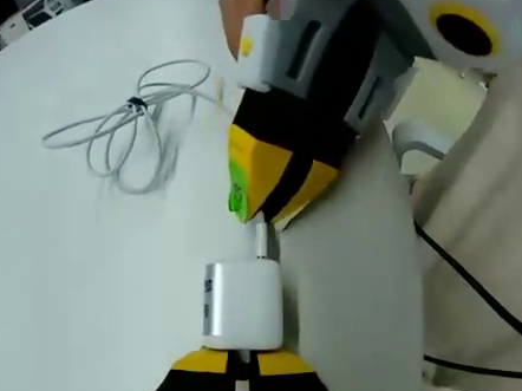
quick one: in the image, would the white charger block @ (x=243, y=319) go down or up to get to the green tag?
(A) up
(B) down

A

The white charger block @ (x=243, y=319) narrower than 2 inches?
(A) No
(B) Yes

B

